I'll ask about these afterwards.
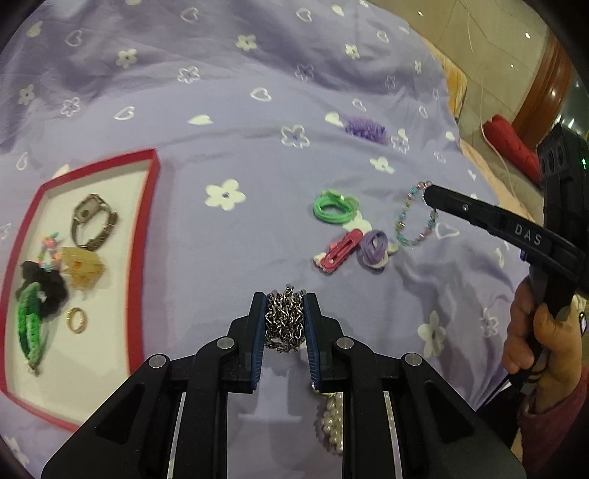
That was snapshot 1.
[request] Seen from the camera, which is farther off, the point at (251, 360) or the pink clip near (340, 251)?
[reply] Comparing the point at (251, 360) with the pink clip near (340, 251), the object at greater depth is the pink clip near (340, 251).
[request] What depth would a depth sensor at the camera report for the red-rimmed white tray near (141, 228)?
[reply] The z-distance from the camera to the red-rimmed white tray near (141, 228) is 0.174 m.
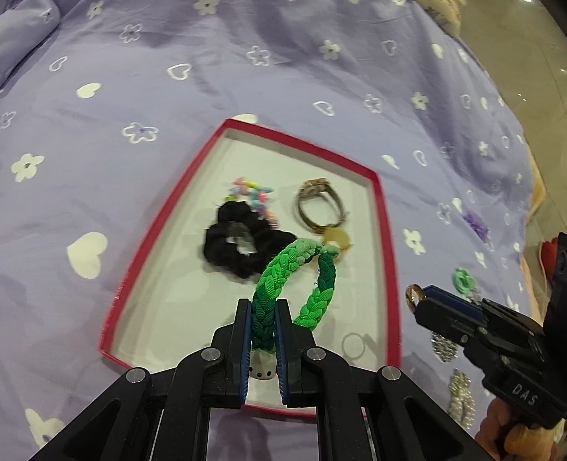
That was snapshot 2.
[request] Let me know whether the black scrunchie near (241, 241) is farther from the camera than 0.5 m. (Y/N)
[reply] N
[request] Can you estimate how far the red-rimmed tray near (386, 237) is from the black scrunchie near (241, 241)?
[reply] The distance separating the black scrunchie near (241, 241) and the red-rimmed tray near (386, 237) is roughly 0.154 m.
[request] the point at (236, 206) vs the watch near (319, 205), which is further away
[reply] In terms of distance to the camera, between the point at (236, 206) and the watch near (319, 205) the larger belongs to the watch near (319, 205).
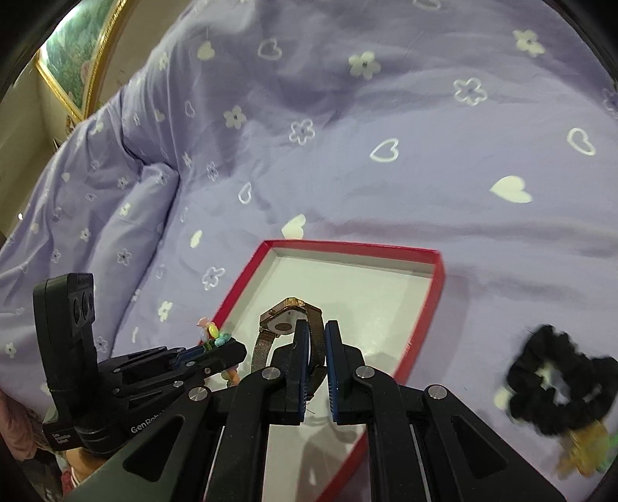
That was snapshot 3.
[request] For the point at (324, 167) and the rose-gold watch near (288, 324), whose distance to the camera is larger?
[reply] In terms of distance to the camera, between the point at (324, 167) and the rose-gold watch near (288, 324) the larger belongs to the point at (324, 167).
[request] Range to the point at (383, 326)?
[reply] The range from the camera to the point at (383, 326) is 0.165 m.
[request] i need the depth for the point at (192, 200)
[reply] Looking through the camera, the point at (192, 200) is about 0.500 m away.
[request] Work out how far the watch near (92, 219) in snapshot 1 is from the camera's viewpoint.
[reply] The distance from the camera to the watch near (92, 219) in snapshot 1 is 0.188 m.
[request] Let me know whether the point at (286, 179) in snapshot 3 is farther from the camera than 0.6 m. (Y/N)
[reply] N
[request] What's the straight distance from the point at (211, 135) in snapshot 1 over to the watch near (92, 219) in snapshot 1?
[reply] distance from the point at (211, 135) in snapshot 1 to the watch near (92, 219) in snapshot 1 is roughly 0.187 m
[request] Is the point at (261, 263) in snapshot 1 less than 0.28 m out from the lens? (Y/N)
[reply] Y
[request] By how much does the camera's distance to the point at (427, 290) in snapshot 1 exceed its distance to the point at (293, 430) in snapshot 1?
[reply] The range offset of the point at (427, 290) in snapshot 1 beyond the point at (293, 430) in snapshot 1 is 0.081 m.
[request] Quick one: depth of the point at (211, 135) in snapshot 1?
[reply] The distance from the camera to the point at (211, 135) in snapshot 1 is 0.273 m.
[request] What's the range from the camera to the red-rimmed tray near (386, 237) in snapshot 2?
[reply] The z-distance from the camera to the red-rimmed tray near (386, 237) in snapshot 2 is 0.248 m.
